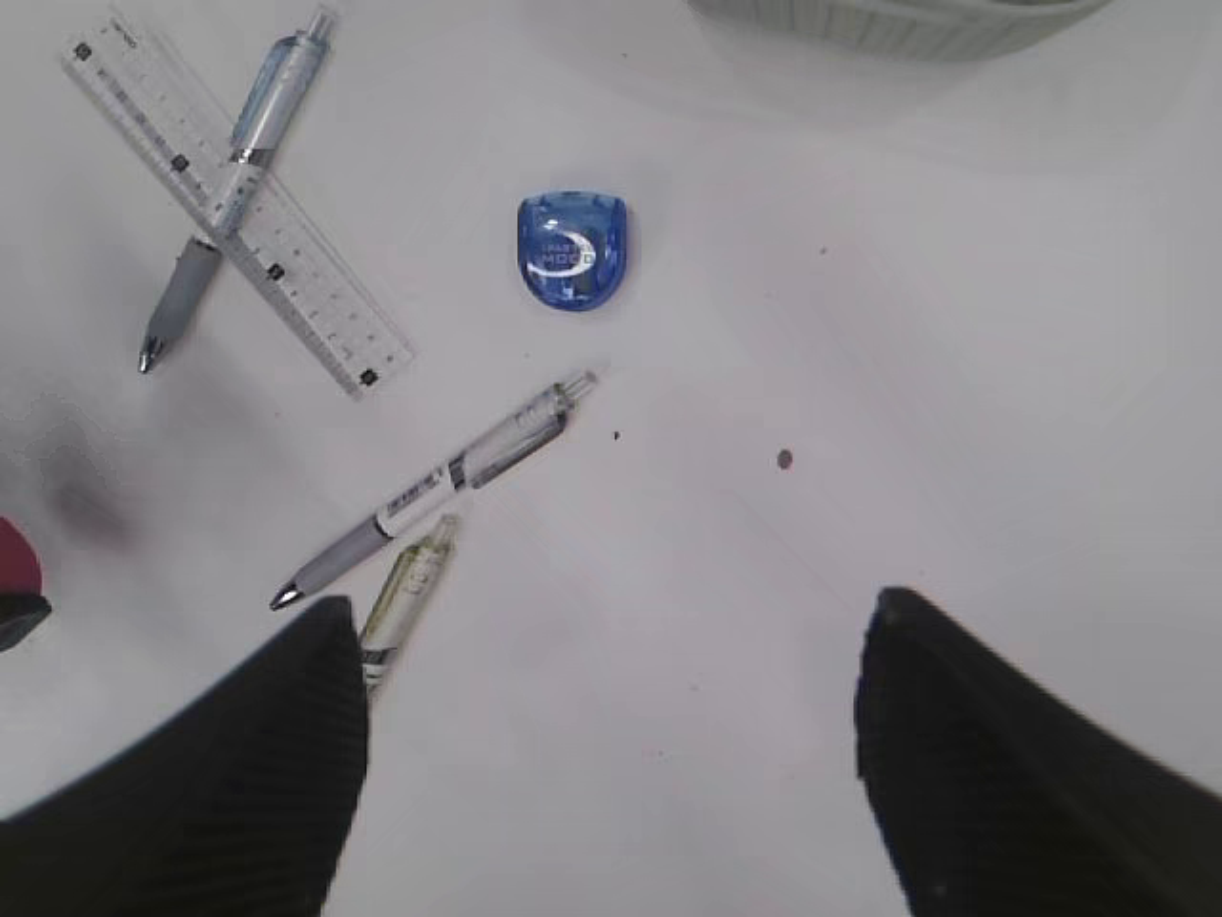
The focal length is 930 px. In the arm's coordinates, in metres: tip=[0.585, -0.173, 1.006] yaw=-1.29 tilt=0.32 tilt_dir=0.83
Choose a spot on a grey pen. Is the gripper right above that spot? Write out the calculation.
Grey pen: at (541, 419)
Where the gripper would land: (697, 402)
Error right in the picture ≈ -0.054 m
Error up in the picture ≈ -0.007 m
Picture right, in the arm's axes = (cos(yaw), sin(yaw)) = (cos(-1.29), sin(-1.29)) = (0.277, -0.961)
Picture up, in the arm's axes = (-sin(yaw), cos(yaw)) = (0.961, 0.277)
Move = error right × picture right + error up × picture up = -0.054 × (0.277, -0.961) + (-0.007) × (0.961, 0.277) = (-0.022, 0.050) m
Goal = tip + move = (0.585, -0.173) + (-0.022, 0.050) = (0.563, -0.123) m
Distance to move = √((-0.022)² + 0.050²) = 0.055 m
Lined up (within 0.02 m)? 0.055 ≥ 0.02, so no
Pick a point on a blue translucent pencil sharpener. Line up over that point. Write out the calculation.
Blue translucent pencil sharpener: at (569, 230)
Where the gripper would land: (697, 402)
Error right in the picture ≈ -0.043 m
Error up in the picture ≈ 0.058 m
Picture right, in the arm's axes = (cos(yaw), sin(yaw)) = (cos(-1.29), sin(-1.29)) = (0.277, -0.961)
Picture up, in the arm's axes = (-sin(yaw), cos(yaw)) = (0.961, 0.277)
Move = error right × picture right + error up × picture up = -0.043 × (0.277, -0.961) + 0.058 × (0.961, 0.277) = (0.044, 0.057) m
Goal = tip + move = (0.585, -0.173) + (0.044, 0.057) = (0.629, -0.116) m
Distance to move = √(0.044² + 0.057²) = 0.072 m
Lined up to begin with (within 0.02 m)? 0.072 ≥ 0.02, so no
